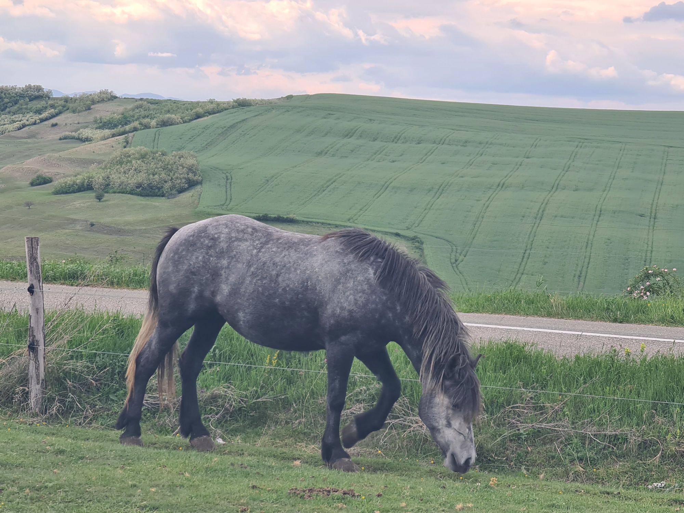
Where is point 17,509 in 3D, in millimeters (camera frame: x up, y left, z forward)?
(-1513, 1941, 3994)

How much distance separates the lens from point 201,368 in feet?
21.8

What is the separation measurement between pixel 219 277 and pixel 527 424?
3247 millimetres

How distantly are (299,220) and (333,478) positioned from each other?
21409 millimetres

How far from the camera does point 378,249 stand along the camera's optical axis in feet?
18.0

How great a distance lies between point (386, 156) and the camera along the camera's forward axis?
37031 mm

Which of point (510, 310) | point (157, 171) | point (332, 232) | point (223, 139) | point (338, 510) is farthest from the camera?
point (223, 139)

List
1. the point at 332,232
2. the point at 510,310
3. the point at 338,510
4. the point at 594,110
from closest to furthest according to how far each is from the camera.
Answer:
the point at 338,510 → the point at 332,232 → the point at 510,310 → the point at 594,110

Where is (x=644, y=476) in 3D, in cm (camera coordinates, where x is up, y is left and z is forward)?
(-193, -266, 586)

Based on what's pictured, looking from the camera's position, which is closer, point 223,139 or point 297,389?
point 297,389

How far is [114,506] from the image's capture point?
411 centimetres

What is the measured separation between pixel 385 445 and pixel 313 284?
2.03 m

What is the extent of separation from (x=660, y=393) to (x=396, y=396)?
295cm

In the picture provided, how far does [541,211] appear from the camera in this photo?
2764 centimetres

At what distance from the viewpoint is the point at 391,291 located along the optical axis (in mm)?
5277

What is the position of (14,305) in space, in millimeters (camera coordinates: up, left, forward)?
(-619, 4158, 8477)

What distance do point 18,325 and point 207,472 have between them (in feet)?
15.3

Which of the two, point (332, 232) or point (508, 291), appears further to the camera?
point (508, 291)

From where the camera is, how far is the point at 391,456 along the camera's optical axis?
6336mm

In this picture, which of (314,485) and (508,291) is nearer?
(314,485)

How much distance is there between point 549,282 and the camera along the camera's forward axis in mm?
21156

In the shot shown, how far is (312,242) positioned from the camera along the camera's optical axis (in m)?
5.72

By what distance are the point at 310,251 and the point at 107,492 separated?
7.84 feet
